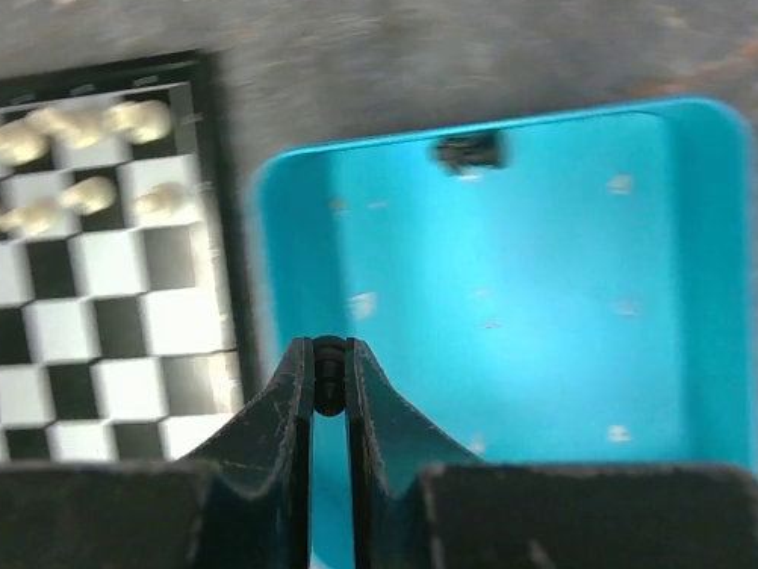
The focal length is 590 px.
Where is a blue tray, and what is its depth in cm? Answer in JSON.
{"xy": [554, 301], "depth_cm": 27.6}
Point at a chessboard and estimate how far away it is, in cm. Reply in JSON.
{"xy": [53, 310], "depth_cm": 29.6}
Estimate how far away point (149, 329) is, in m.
0.29
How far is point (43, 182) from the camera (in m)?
0.28
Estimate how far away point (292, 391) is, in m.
0.11
